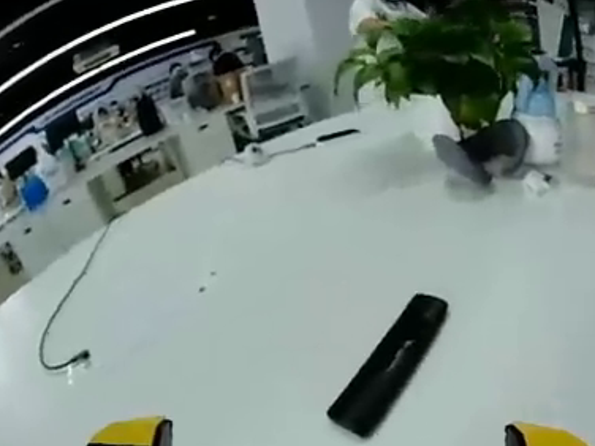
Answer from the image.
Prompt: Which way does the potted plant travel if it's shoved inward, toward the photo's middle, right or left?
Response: Left.

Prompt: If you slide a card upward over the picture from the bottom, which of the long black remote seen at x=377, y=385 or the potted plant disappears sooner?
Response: The long black remote.

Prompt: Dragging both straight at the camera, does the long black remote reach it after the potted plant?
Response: No.

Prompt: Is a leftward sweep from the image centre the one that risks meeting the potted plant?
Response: No.

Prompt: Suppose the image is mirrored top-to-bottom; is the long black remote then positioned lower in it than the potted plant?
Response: No.

